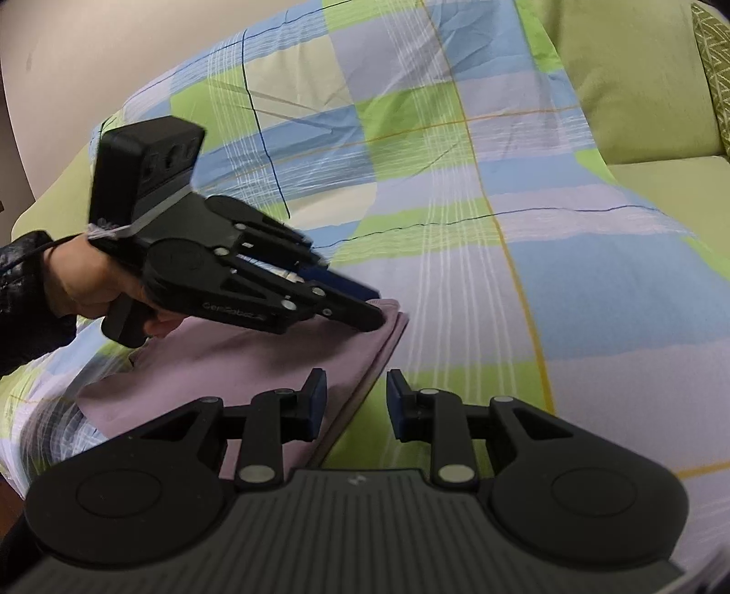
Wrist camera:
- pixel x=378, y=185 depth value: 0.550 meters.
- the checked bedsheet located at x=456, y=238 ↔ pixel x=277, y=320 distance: 0.193 meters.
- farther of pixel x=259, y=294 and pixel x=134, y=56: Pixel x=134, y=56.
